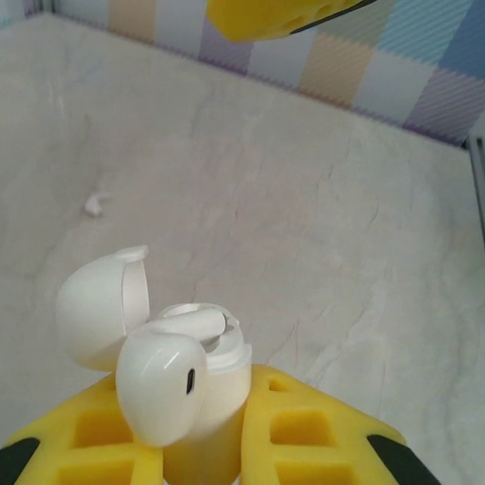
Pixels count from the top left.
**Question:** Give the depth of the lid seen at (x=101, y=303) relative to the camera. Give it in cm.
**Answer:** Approx. 6.7 centimeters

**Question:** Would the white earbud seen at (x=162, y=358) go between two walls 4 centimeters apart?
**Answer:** Yes

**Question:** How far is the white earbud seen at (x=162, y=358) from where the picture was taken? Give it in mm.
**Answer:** Approx. 57 millimeters

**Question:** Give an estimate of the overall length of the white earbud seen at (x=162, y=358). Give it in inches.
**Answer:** Approx. 0.9 inches

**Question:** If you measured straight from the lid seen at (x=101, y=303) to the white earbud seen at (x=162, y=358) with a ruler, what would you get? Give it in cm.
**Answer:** Approx. 1.6 centimeters

